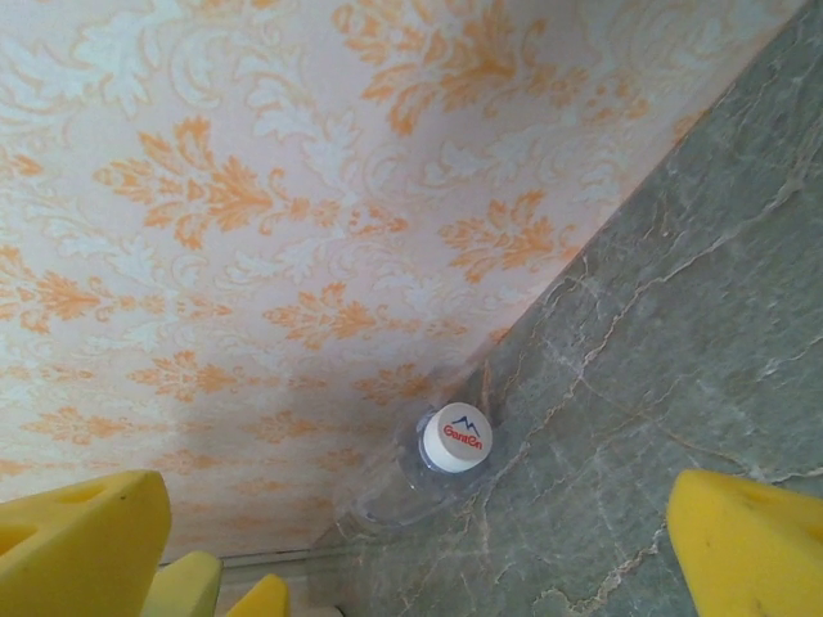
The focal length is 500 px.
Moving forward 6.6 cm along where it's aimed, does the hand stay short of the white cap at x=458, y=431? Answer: Yep
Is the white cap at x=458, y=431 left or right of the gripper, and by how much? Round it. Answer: That's 2 cm to the right.
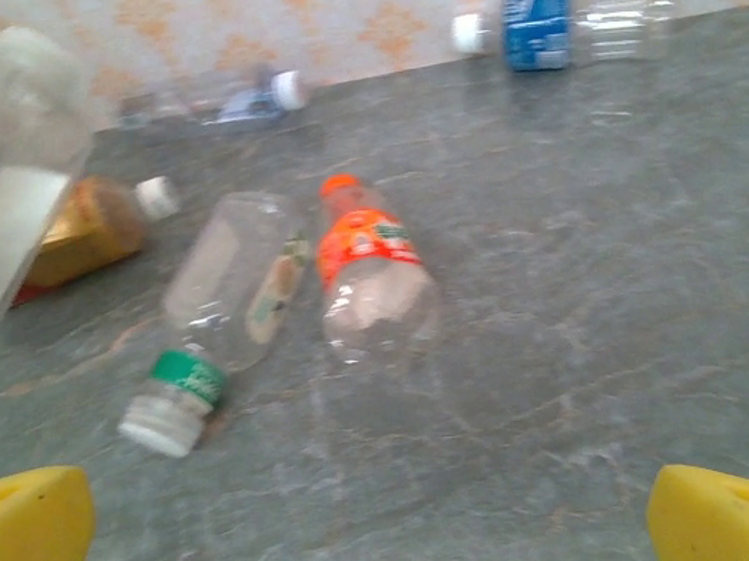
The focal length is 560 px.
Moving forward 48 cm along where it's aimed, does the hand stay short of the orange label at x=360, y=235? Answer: Nope
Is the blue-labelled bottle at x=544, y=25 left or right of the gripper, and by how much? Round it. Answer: That's 13 cm to the right.
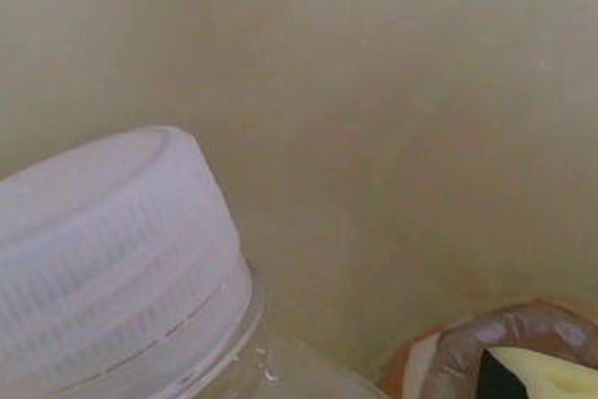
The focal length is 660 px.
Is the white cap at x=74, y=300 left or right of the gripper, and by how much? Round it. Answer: That's 2 cm to the left.
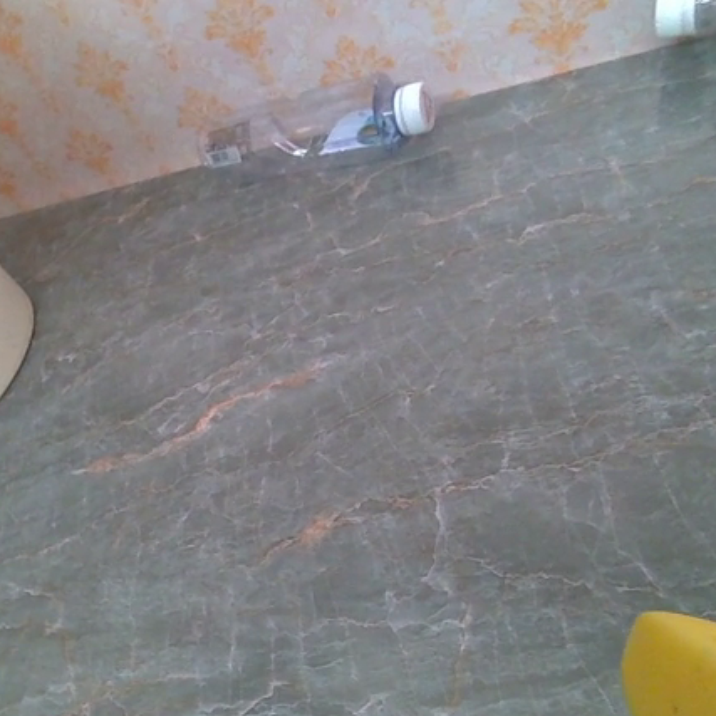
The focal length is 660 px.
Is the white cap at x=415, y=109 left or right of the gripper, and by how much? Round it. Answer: That's 8 cm to the right.
